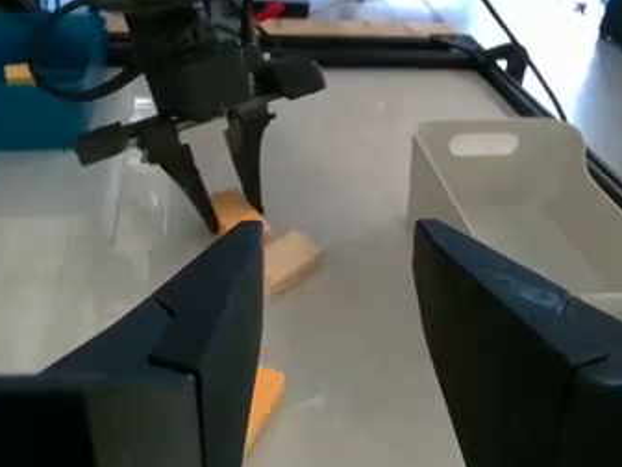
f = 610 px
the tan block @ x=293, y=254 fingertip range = 319 millimetres
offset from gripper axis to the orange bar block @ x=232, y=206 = left 59 millimetres and down 140 millimetres
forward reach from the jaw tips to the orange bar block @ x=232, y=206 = 311 millimetres
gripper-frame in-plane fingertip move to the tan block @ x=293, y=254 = left 13 millimetres and down 160 millimetres
